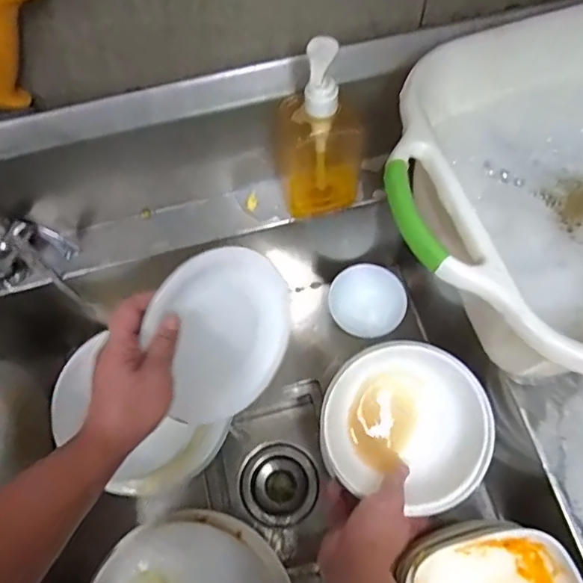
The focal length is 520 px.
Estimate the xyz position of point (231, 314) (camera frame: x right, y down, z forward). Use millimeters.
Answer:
(-67, 25, 572)

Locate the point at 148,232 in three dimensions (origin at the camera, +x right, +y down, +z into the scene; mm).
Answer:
(-178, -73, 643)

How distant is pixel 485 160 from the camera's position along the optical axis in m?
0.53

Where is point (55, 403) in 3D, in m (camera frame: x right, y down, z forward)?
(-0.295, 0.140, 0.646)

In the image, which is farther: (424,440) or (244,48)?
(424,440)

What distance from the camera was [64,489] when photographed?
0.40 meters

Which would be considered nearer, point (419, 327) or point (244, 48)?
point (244, 48)

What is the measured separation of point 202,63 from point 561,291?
40.6cm

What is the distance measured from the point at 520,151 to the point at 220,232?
34.7 centimetres

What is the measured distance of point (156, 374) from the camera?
47.3cm

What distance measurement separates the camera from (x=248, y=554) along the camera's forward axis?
0.64 m

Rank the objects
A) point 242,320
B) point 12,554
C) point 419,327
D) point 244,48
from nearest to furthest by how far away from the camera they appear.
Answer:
point 12,554, point 244,48, point 242,320, point 419,327

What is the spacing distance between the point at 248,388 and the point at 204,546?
0.21 m

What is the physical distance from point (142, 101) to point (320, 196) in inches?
8.96

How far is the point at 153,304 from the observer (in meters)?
0.49

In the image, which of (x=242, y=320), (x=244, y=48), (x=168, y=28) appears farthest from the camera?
(x=242, y=320)

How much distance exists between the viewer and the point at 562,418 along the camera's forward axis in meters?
0.52

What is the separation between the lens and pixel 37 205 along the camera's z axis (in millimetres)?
594

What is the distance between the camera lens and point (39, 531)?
1.247ft

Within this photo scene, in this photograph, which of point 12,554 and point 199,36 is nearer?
point 12,554

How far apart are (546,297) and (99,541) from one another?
57.8 centimetres

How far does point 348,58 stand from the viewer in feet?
1.66

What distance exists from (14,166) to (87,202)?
0.321ft
